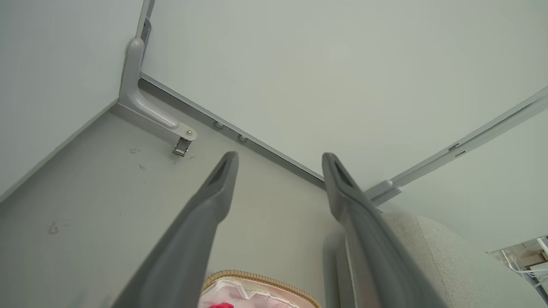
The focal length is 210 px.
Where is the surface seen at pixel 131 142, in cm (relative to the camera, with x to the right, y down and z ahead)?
(-38.6, -1.1, 55.2)

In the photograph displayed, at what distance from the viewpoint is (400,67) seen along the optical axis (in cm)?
53.5

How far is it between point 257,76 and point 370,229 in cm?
57.1

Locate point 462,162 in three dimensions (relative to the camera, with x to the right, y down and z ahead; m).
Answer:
(0.686, 0.061, 0.740)

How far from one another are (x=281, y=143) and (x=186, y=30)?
0.441 meters

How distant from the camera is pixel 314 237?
73.7cm

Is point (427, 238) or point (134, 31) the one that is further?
point (427, 238)

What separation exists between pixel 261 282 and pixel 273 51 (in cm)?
52.6

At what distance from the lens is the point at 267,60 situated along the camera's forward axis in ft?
1.815

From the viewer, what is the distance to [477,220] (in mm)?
968

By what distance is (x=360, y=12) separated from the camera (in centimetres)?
46.1

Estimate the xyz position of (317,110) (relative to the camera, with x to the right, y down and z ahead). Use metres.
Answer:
(0.132, -0.112, 0.645)

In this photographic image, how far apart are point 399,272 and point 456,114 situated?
0.775m

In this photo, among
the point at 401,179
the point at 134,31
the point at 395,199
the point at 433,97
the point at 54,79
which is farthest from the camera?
the point at 395,199

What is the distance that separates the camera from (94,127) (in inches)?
20.32

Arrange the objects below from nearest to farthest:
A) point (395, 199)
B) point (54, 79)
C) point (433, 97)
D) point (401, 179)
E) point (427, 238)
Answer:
1. point (54, 79)
2. point (427, 238)
3. point (433, 97)
4. point (401, 179)
5. point (395, 199)

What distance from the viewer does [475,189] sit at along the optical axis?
32.51 inches

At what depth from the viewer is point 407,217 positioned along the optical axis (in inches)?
22.14

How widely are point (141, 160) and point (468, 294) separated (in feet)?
2.706

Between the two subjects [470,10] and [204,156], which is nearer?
[470,10]

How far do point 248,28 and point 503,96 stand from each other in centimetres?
73.4

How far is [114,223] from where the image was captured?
42.9 centimetres

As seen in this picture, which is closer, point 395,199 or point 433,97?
point 433,97
